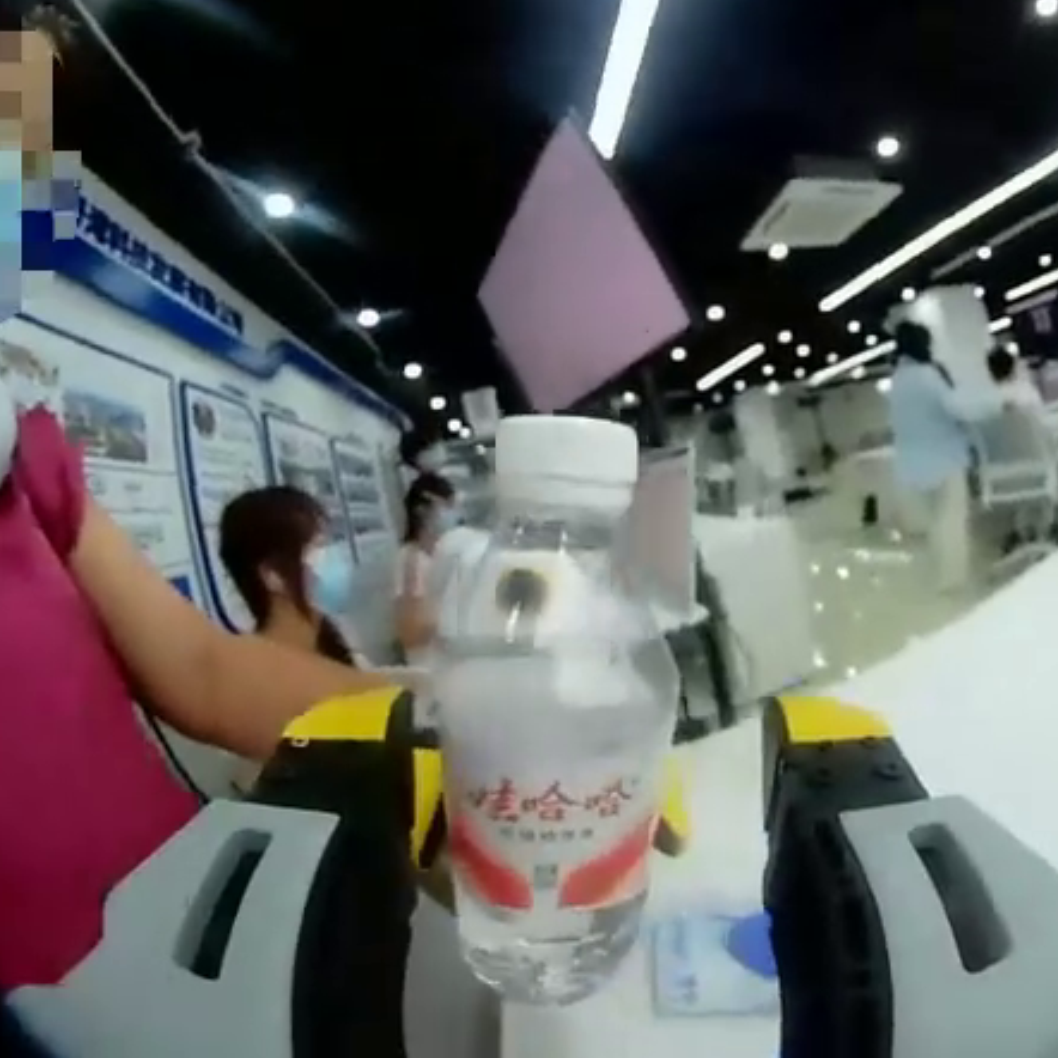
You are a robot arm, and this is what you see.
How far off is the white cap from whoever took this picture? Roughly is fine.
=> 12cm.
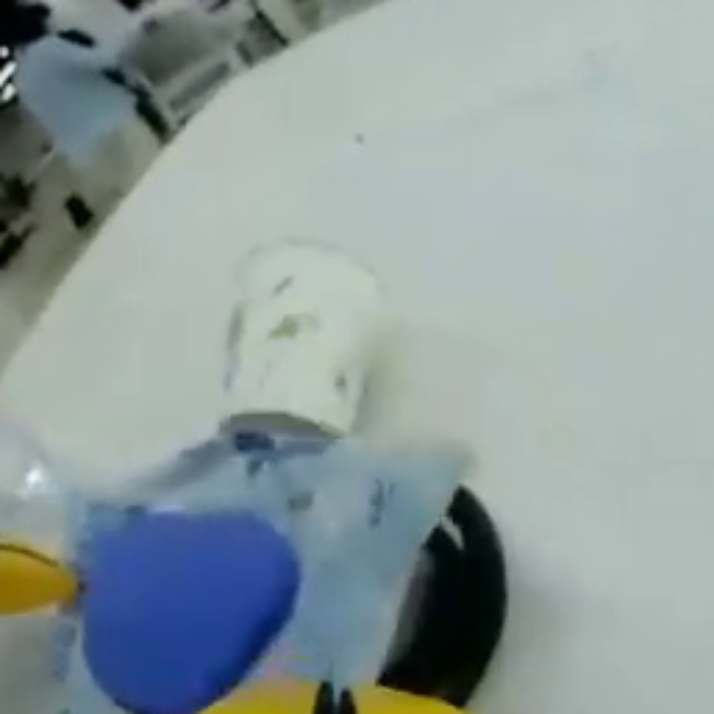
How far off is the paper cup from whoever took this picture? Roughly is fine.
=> 23cm.
